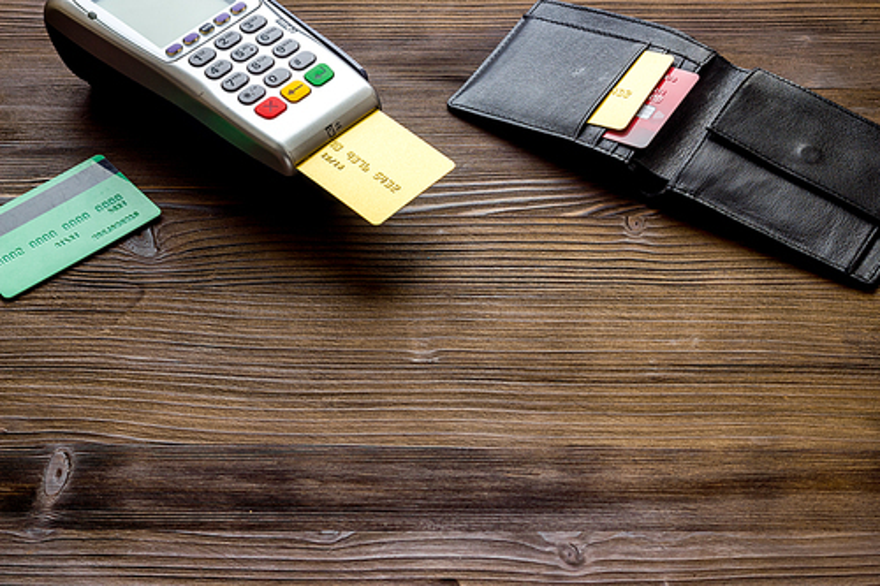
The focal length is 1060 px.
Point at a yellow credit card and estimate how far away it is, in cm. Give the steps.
Pixel: (377, 168)
Edge pixels: (300, 169), (454, 164)
Apparent size = √((454 − 300)² + (169 − 164)²) = 154 px
True size ≈ 7.4 cm
Depth = focal length × true size / apparent size = 1060 × 7.4 / 154 = 50.9 cm
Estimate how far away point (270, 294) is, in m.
0.521
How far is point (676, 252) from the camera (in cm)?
53.4
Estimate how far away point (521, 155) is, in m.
0.567
